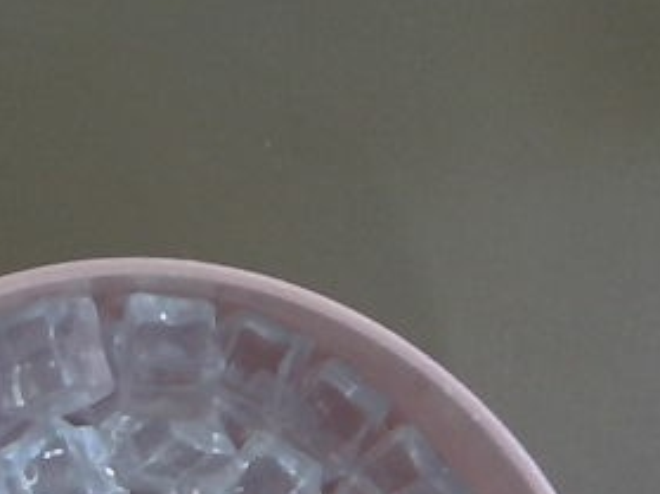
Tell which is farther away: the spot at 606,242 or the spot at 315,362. The spot at 606,242.
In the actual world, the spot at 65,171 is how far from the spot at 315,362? 10.4 cm.
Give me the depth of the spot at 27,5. 31.7 cm.
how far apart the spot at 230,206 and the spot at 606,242 11.2 cm.
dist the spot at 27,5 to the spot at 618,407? 21.2 cm.
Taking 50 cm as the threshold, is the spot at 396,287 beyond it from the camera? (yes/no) No.
